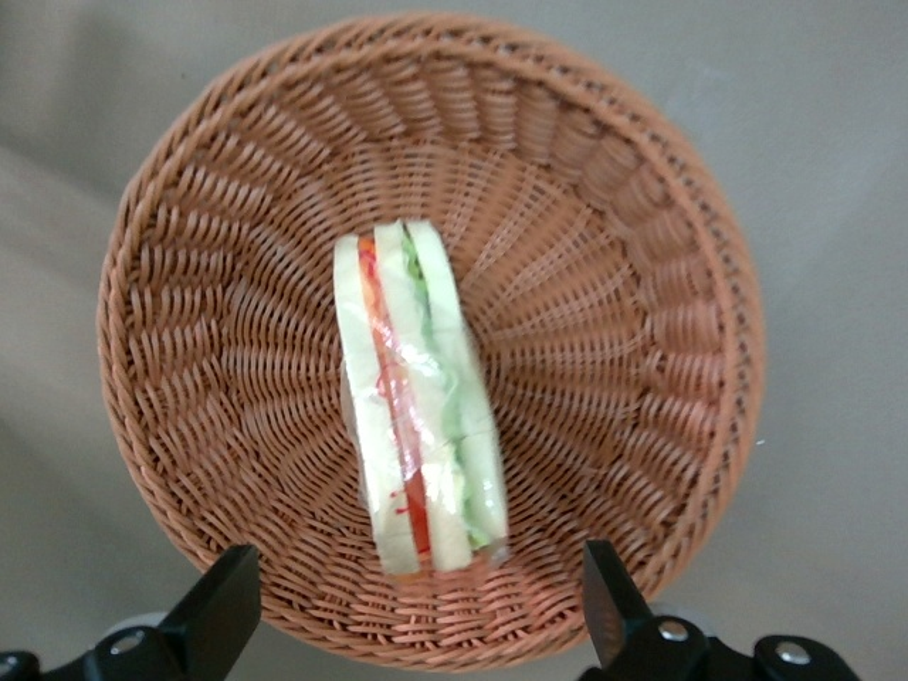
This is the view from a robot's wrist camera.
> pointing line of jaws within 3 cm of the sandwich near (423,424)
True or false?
true
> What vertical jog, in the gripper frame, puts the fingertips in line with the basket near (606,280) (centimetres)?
6.7 cm up
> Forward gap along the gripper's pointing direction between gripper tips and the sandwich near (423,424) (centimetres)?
3.8 cm
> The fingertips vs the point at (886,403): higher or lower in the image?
lower
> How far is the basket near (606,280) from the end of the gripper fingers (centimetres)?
15.9 cm
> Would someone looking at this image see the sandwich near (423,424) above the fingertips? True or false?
true
